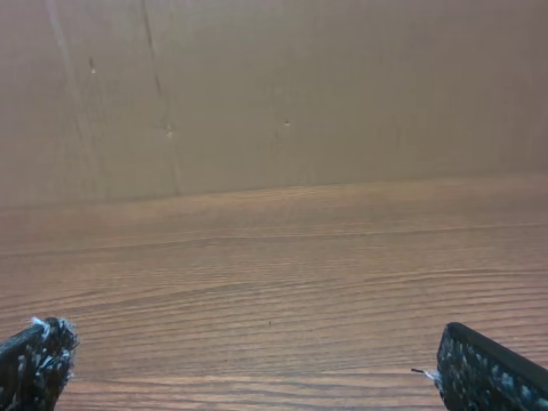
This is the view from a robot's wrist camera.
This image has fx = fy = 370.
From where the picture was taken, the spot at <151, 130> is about 60 centimeters away.
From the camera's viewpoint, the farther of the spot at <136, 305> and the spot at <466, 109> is the spot at <466, 109>.
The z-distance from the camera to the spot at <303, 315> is 36 centimeters.
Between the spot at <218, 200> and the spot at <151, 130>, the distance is 16 centimeters.
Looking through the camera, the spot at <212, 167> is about 62 centimeters away.
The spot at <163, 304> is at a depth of 39 centimeters.
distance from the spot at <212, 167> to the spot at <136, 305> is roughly 29 centimeters
